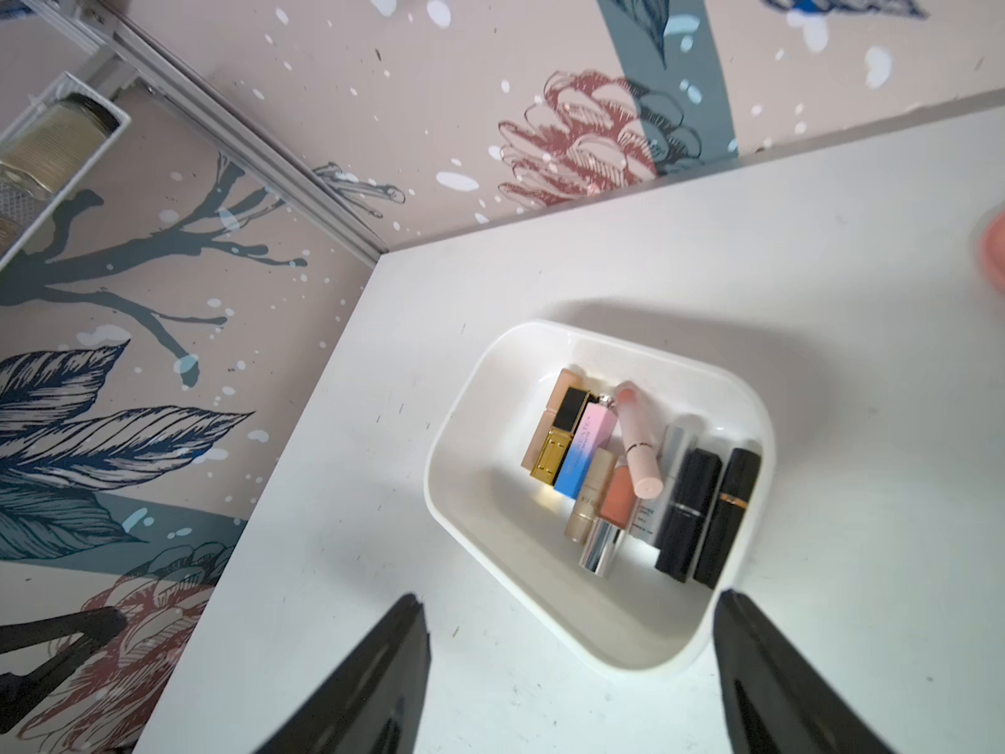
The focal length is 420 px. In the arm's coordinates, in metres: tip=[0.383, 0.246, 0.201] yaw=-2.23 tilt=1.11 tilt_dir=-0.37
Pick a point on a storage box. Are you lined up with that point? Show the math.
Storage box: pixel (635, 621)
Spot straight below the gripper: (740, 645)
Offset right in the image ≈ -0.063 m
Offset up in the image ≈ 0.012 m
Image right, in the arm's axes = (cos(yaw), sin(yaw)) = (cos(-2.23), sin(-2.23)) = (-0.612, -0.790)
Image up, in the arm's axes = (-sin(yaw), cos(yaw)) = (0.790, -0.612)
Move = offset right × image right + offset up × image up = -0.063 × (-0.612, -0.790) + 0.012 × (0.790, -0.612) = (0.048, 0.042) m
Goal = tip + move = (0.383, 0.246) + (0.048, 0.042) = (0.431, 0.288) m
Length of the move = √(0.048² + 0.042²) = 0.064 m
Lined up (within 0.02 m)? 0.064 ≥ 0.02, so no
